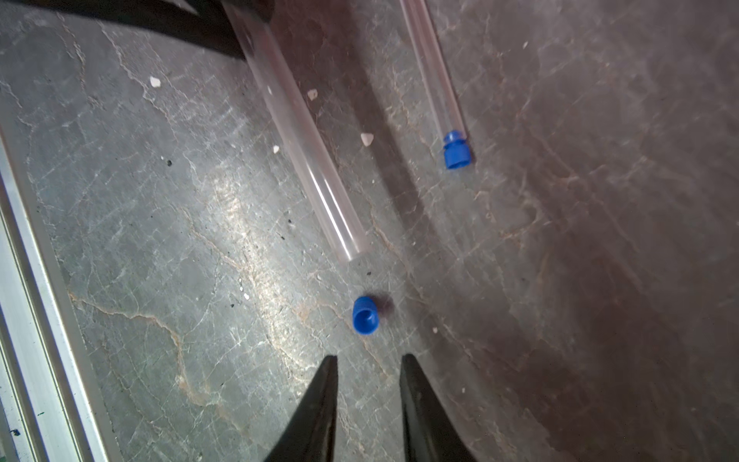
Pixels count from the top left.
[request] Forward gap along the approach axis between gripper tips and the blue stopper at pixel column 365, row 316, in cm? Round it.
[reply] Roughly 6 centimeters.
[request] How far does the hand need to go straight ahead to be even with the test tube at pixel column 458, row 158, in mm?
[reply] Roughly 98 millimeters.
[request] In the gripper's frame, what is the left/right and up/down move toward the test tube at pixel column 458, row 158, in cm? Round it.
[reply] 6 centimeters right, 5 centimeters up.
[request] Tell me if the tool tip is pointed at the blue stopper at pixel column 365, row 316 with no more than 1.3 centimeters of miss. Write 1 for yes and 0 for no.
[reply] 0
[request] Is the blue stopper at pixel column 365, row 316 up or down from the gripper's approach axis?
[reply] Down.
